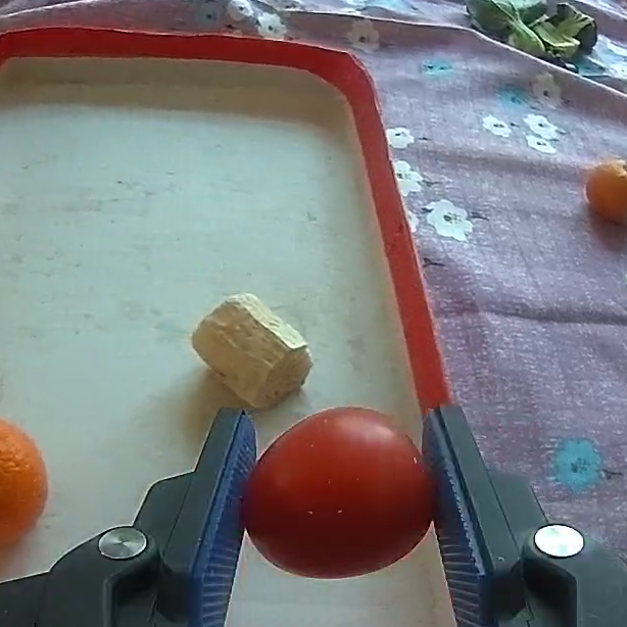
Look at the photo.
Moving the beige corn-cob chunk and the red tomato seen at (338, 492) only sideways so that one eclipses the other as seen from the camera, which does the eclipsing, the red tomato seen at (338, 492) or the beige corn-cob chunk?
the red tomato
To find the red-rimmed white tray seen at (86, 219) in a copy of this photo rotated 180 degrees, should you look on the right or left?
right
